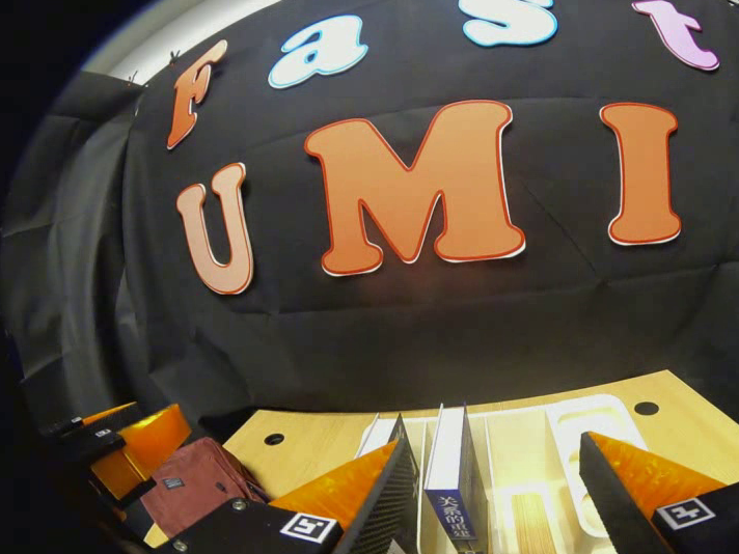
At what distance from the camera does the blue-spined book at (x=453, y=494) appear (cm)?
Its depth is about 23.2 centimetres.
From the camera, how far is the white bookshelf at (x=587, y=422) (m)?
Depth: 0.334 metres.
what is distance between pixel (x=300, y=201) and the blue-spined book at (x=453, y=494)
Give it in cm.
59.5 centimetres or so.
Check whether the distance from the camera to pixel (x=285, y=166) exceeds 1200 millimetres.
no
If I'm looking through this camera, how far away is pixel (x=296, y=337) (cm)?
It's roughly 73.0 centimetres from the lens.
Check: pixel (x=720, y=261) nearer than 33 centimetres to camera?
no
